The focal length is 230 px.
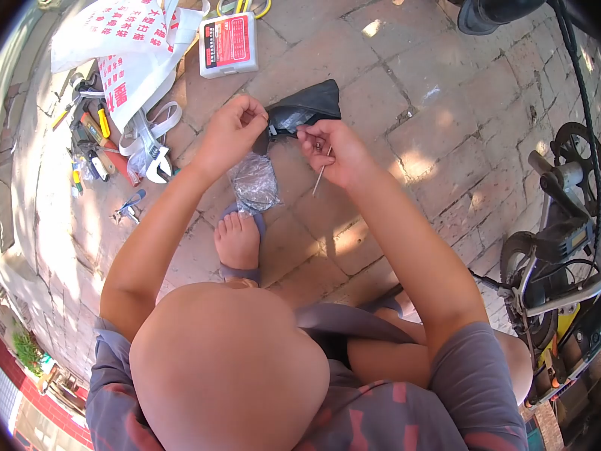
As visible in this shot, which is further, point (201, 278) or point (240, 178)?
point (201, 278)

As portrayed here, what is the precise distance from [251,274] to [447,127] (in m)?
0.52

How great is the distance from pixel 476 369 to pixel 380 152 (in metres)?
0.39

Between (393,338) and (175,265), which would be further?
(175,265)

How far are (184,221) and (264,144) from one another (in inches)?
6.64

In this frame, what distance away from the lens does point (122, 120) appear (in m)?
0.29

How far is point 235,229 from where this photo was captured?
440 mm

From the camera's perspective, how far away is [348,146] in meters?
0.27

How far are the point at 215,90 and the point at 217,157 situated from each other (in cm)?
19.2

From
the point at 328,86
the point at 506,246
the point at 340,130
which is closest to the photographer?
the point at 340,130

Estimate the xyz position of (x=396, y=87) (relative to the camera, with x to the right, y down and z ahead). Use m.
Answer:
(0.182, -0.265, 0.356)

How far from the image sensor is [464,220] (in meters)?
0.49

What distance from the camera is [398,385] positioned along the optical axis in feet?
0.60

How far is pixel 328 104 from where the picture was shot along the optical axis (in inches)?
11.65

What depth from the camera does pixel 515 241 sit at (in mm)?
449

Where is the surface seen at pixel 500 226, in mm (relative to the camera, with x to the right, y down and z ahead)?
(613, -3, 506)

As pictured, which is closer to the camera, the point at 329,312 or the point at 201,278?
the point at 329,312

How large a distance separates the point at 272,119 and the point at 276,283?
1.243 feet

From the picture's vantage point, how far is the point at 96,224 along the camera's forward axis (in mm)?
476

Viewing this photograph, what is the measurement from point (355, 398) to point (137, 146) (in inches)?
20.72

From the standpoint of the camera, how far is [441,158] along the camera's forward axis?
0.42 metres

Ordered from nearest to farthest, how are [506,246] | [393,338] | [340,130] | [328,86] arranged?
1. [340,130]
2. [328,86]
3. [393,338]
4. [506,246]

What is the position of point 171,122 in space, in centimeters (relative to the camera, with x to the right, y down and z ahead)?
(-23.9, -19.3, 34.9)
